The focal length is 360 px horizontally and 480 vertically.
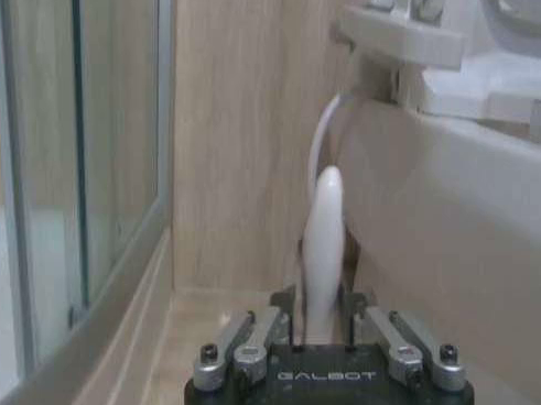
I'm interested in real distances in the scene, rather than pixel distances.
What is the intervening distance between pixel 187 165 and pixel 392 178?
0.53m

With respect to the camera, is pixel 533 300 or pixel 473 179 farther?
pixel 473 179

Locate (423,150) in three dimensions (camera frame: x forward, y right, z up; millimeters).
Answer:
(429, 191, 49)

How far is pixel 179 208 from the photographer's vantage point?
0.89 metres

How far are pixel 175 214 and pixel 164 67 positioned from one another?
0.26m

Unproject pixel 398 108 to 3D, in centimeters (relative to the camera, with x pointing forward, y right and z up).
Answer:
(49.9, 18.4, 10.2)

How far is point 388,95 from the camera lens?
0.59 m

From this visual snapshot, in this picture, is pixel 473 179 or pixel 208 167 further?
pixel 208 167

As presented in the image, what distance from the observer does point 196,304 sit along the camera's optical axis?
90.1cm

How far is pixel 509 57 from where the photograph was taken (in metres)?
0.51

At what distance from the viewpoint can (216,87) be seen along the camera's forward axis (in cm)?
83.3

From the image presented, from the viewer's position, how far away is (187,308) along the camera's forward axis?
35.22 inches

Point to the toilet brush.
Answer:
(321,253)

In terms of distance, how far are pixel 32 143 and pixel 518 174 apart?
1.632ft

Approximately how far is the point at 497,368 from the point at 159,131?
73.2 cm

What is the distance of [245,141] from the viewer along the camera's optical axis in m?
0.86

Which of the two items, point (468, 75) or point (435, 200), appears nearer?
point (435, 200)

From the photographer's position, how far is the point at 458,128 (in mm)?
397
